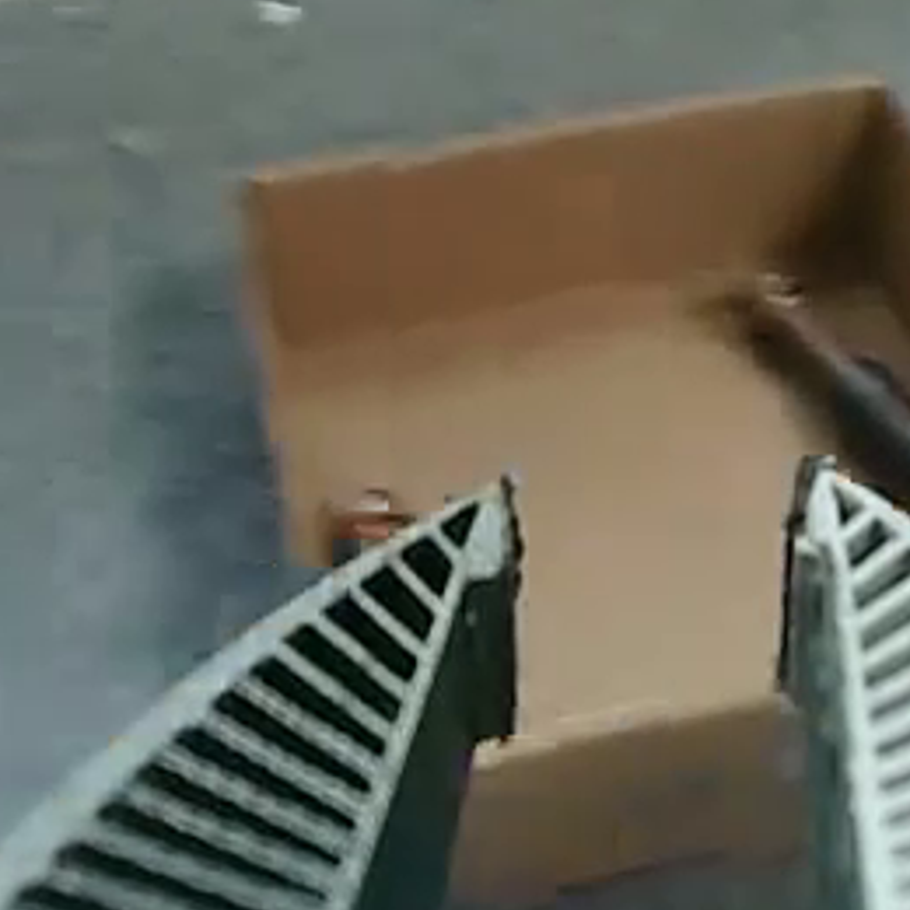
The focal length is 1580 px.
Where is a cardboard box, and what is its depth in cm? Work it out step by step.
Location: (484, 306)
Edges: (653, 110), (783, 847)
Span in pixels = sqrt((783 - 653)^2 + (847 - 110)^2) = 748 px
Real span ≈ 16.4 cm
Depth = focal length * real span / span in pixels = 1580 * 16.4 / 748 = 34.6 cm
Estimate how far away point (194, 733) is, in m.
0.10
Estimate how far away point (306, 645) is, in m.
0.11
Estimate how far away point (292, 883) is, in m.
0.09
